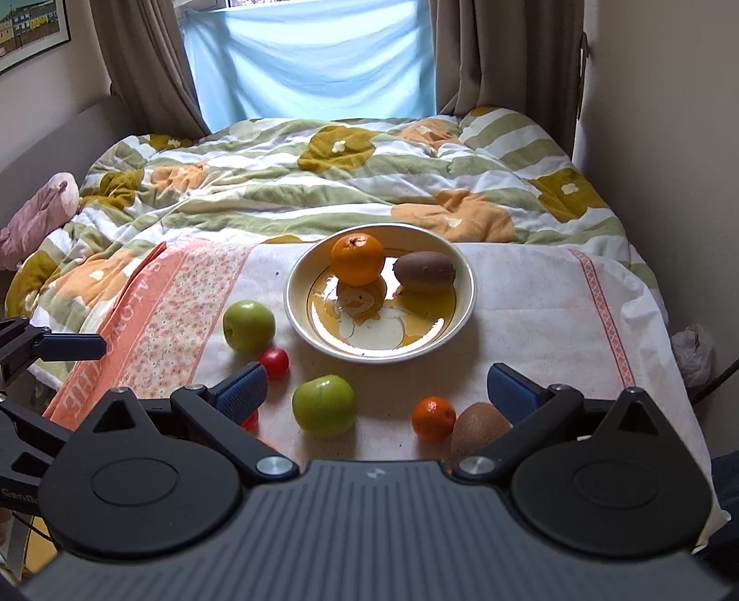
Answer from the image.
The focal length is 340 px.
The camera depth at the surface at (212, 113) is 145.6 centimeters.
Measured from the camera, the surface at (355, 49) is 124.5 centimeters away.
The surface at (386, 362) is at a depth of 28.4 centimeters.
